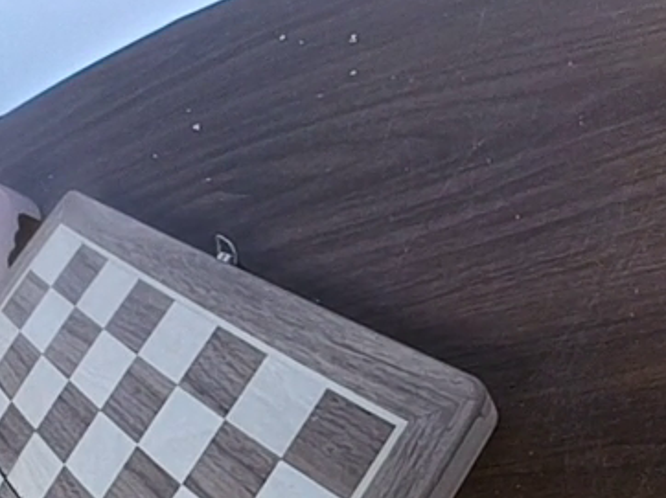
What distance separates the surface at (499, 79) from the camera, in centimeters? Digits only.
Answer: 30
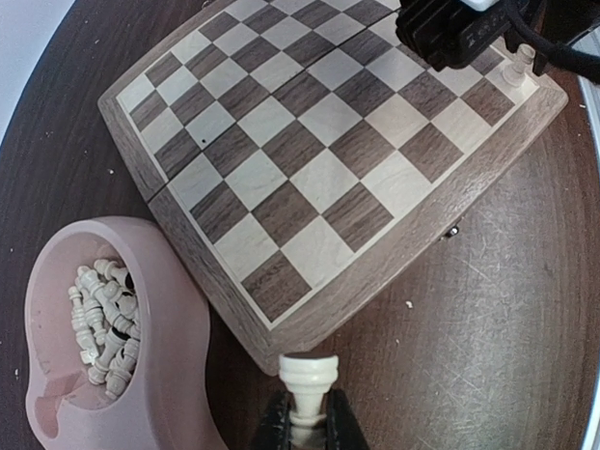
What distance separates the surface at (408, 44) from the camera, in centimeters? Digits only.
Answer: 11
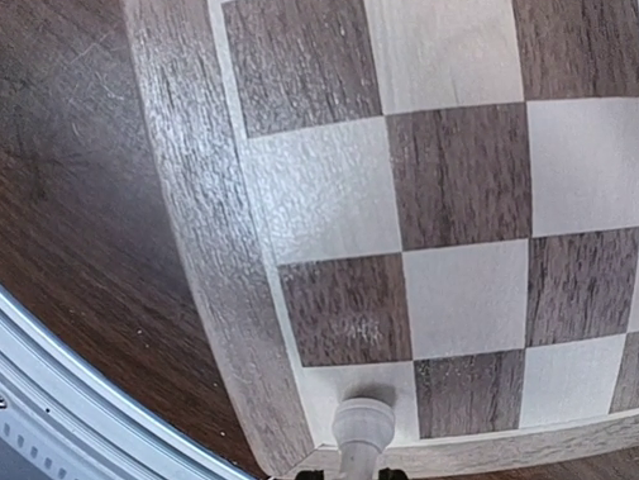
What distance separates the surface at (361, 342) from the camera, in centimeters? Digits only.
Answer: 11
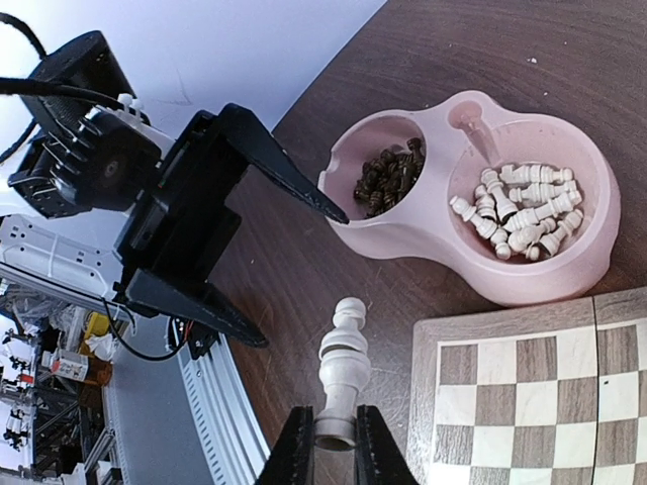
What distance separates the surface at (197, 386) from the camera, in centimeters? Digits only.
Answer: 46
